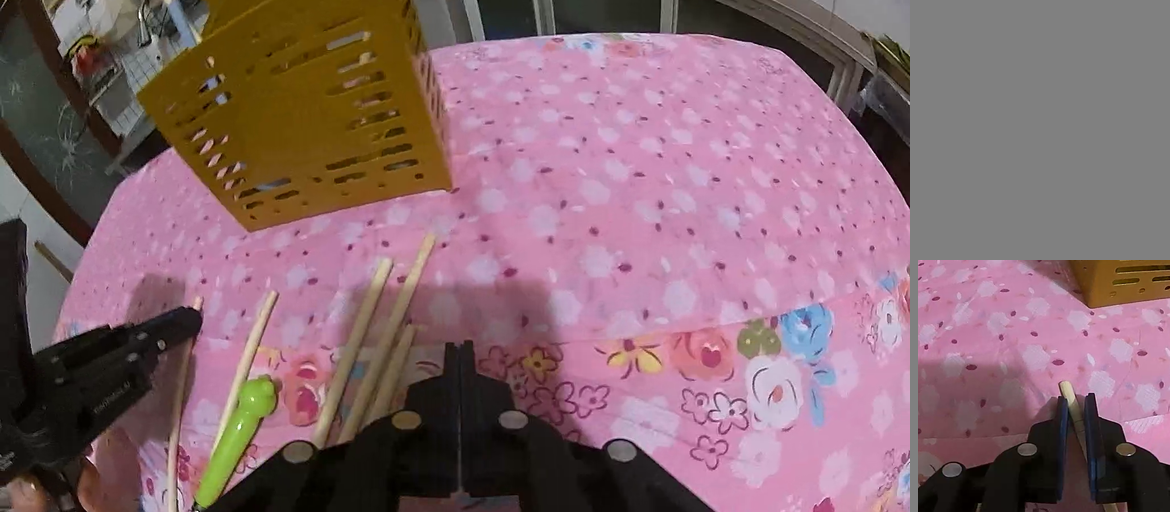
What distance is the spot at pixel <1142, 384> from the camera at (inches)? 5.2
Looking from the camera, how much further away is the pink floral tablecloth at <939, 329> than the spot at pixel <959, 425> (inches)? 1.0
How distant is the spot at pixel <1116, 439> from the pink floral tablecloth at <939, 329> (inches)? 5.2
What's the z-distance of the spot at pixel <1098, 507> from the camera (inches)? 4.3
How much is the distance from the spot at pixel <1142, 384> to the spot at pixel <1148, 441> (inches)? 1.3
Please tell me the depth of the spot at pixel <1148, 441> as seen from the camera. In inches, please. 4.7
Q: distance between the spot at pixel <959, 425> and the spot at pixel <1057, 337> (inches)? 3.1
